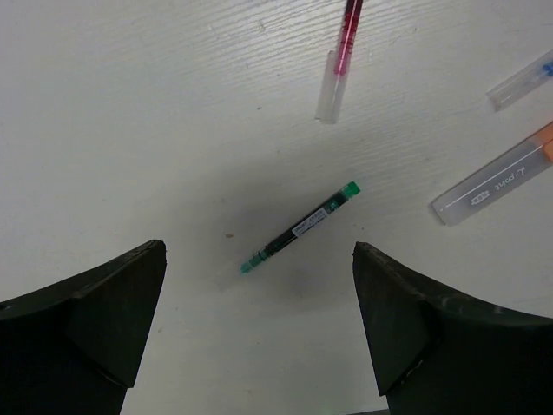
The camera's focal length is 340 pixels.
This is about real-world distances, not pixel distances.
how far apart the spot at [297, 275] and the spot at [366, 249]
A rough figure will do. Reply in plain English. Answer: 16cm
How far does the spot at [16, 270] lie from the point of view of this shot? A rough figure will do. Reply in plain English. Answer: Depth: 30cm.
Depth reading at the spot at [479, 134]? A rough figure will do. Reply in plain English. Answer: I'd say 23cm.
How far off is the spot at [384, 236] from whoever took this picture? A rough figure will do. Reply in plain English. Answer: Somewhere near 26cm.
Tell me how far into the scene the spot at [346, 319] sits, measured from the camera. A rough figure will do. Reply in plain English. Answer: Around 29cm.
